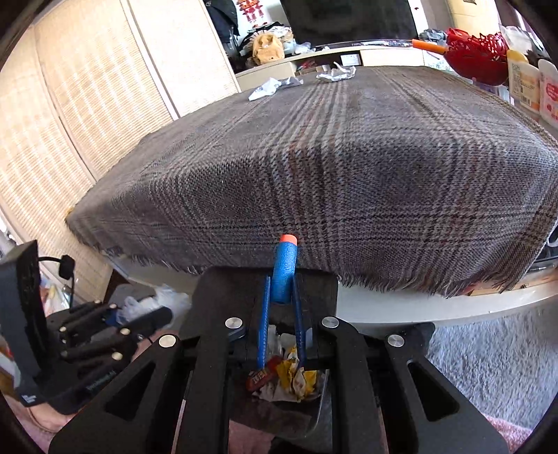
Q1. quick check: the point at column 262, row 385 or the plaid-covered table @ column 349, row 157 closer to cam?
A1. The plaid-covered table @ column 349, row 157, by the look of it.

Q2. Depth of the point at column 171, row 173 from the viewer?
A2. Depth: 6.9 inches.

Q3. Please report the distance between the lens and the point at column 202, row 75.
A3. The depth is 32.6 inches.

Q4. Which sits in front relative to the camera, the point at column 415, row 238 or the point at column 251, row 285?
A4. The point at column 415, row 238 is the nearer one.

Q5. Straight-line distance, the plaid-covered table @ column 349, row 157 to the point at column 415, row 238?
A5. It's about 3.4 inches.

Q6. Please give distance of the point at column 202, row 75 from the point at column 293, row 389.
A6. Estimated: 48.8 inches.

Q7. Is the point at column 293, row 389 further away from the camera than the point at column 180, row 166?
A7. Yep.

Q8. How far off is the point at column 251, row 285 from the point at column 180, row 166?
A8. Looks like 6.3 inches.

